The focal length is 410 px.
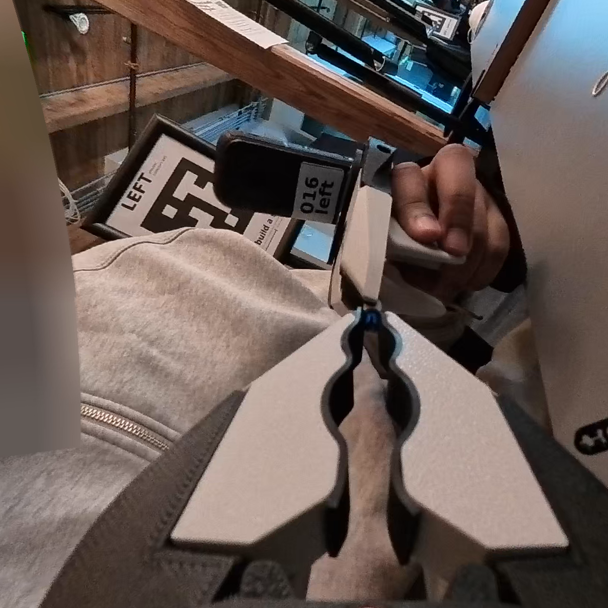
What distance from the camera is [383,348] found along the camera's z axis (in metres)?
0.124

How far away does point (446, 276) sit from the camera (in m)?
0.232

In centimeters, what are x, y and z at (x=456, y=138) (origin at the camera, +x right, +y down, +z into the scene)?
(36.6, -38.6, 98.0)

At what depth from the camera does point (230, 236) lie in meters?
0.404

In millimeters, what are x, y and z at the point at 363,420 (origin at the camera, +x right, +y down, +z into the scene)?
(37, 71, 241)

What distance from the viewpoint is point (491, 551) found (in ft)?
0.181

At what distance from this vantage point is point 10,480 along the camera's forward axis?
23.4 centimetres

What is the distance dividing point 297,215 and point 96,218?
1.903 ft

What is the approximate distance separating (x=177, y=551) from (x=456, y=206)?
0.182m

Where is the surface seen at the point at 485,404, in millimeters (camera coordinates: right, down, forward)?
(40, 22, 84)

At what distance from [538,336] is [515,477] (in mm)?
164

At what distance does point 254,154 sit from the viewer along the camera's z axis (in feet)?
0.879

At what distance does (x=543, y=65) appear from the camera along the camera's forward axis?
0.473 m

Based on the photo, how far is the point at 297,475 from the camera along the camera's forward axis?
73 mm

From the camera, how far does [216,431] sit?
86 millimetres

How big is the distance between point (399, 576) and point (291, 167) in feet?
0.775
